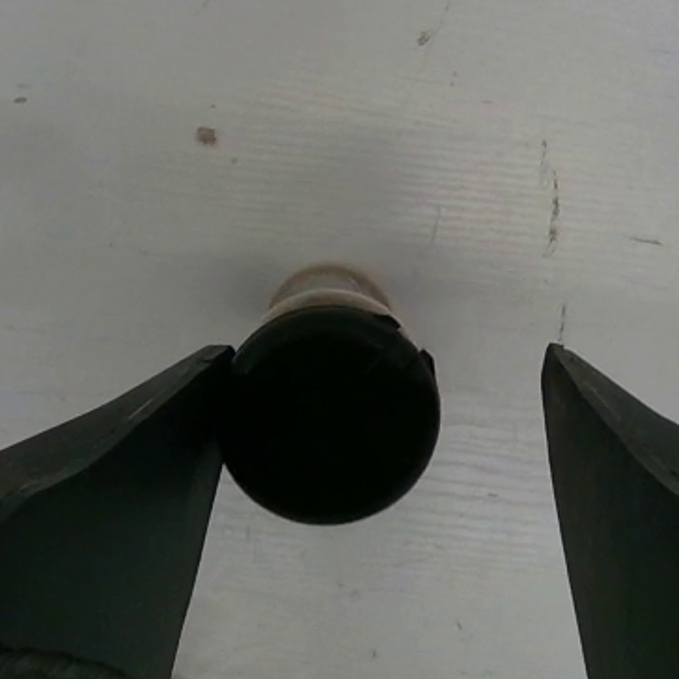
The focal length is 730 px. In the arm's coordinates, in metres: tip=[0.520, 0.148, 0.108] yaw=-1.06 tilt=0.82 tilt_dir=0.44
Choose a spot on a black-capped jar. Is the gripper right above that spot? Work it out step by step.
Black-capped jar: pixel (329, 418)
Spot straight below the gripper: (387, 362)
Error right in the image ≈ -0.011 m
Error up in the image ≈ -0.007 m
Image right, in the arm's axes = (cos(yaw), sin(yaw)) = (cos(-1.06), sin(-1.06)) = (0.489, -0.872)
Image up, in the arm's axes = (-sin(yaw), cos(yaw)) = (0.872, 0.489)
Move = error right × image right + error up × image up = -0.011 × (0.489, -0.872) + (-0.007) × (0.872, 0.489) = (-0.011, 0.006) m
Target = tip + move = (0.520, 0.148) + (-0.011, 0.006) = (0.509, 0.154) m
Length of the move = √((-0.011)² + 0.006²) = 0.013 m
Lined up (within 0.02 m)? 0.013 < 0.02, so yes
